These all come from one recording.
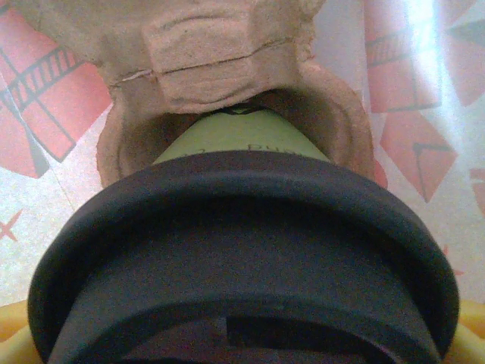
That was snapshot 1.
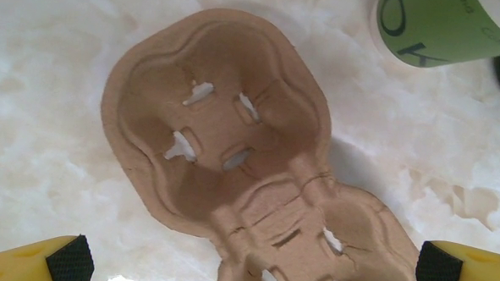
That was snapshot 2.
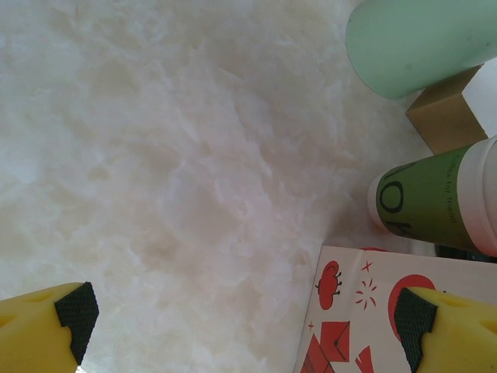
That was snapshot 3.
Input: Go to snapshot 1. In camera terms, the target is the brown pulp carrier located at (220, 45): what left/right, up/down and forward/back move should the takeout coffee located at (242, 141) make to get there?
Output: Left 0.7 cm; up 3.3 cm; forward 1.8 cm.
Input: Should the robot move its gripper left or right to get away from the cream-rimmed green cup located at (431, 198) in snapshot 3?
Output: Left.
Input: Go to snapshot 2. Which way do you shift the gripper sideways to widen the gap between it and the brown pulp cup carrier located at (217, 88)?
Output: Right.
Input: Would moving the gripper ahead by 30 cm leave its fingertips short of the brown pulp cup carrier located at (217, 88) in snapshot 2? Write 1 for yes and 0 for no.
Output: 0
